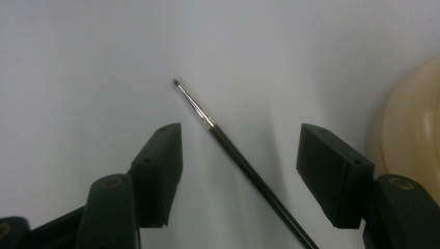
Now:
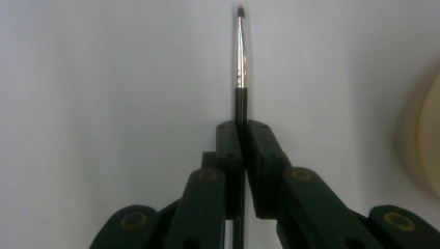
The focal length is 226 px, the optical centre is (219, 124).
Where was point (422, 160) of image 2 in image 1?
[389, 170]
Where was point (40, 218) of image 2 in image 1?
hidden
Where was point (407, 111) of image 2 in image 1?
[371, 131]
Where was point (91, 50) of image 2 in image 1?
[113, 83]
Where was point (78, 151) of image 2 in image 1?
[91, 167]
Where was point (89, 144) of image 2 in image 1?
[102, 160]
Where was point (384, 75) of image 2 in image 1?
[348, 102]
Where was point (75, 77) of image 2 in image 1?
[97, 103]
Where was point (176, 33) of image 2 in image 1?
[181, 71]
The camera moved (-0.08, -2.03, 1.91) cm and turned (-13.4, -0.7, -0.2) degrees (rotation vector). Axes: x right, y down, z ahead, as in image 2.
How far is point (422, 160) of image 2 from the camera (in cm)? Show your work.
Match in image 1: (389, 170)
Lens distortion: small
Corrected for the turn = (389, 170) rotated by (13.4, 0.7, 0.2) degrees = (390, 117)
Shift in y = 117 - 160 = -43 px
Pixels from centre = 117 - 124 = -7 px
Depth = (focal length × move down - pixels from centre × move ahead) / shift = (226 × (-2.03) - (-7) × 1.91) / (-43) = (-458.78 - (-13.37)) / (-43) = -445.41 / (-43) = 10.4 cm
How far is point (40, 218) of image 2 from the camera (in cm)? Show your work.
Match in image 1: hidden, so can't triangulate
Estimated depth ≈ 11.7 cm
